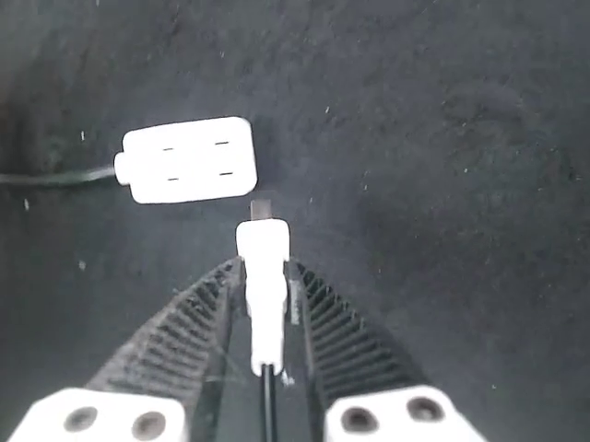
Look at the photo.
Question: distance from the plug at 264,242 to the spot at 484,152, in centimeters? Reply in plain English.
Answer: The direct distance between the plug at 264,242 and the spot at 484,152 works out to 11.0 cm.

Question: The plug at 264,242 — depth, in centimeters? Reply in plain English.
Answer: The camera sees the plug at 264,242 at a depth of 12.8 cm.

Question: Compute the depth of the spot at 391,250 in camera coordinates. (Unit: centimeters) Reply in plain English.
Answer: The spot at 391,250 sits 18.8 cm from the camera.

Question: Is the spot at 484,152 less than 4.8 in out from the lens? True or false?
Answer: False

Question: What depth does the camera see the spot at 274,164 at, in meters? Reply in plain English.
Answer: Looking through the camera, the spot at 274,164 is about 0.182 m away.

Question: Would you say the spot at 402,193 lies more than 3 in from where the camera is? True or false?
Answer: True

